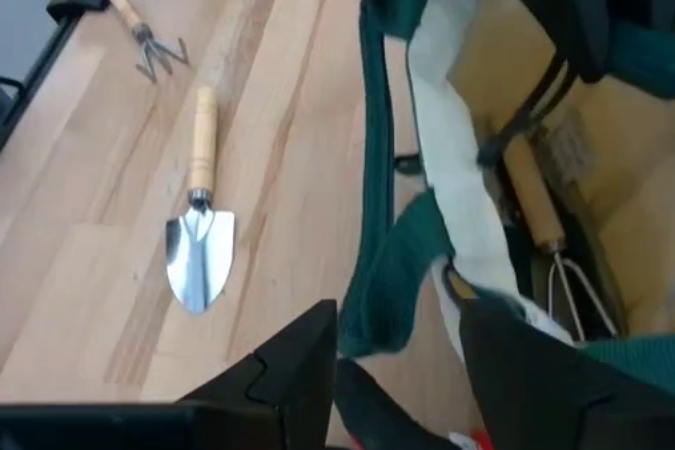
<question>how much to nudge the hand left or right for the wooden-handled trowel
Reply in plain English.</question>
<answer>Should be 4.6 inches left.</answer>
<question>Do I correct left or right to get aligned with the pale wooden handle at (x=201, y=167)? Reply in plain English.</question>
<answer>Easy: left.</answer>
<question>By how much should the gripper move forward to bring its tips level with the pale wooden handle at (x=201, y=167)? Reply in plain English.</question>
<answer>Roughly 8.0 inches.</answer>
<question>Along the line the hand is pointing, how far ahead of the fingertips does the wooden-handled trowel lie? Reply in plain English.</question>
<answer>About 6.9 inches along the axis.</answer>
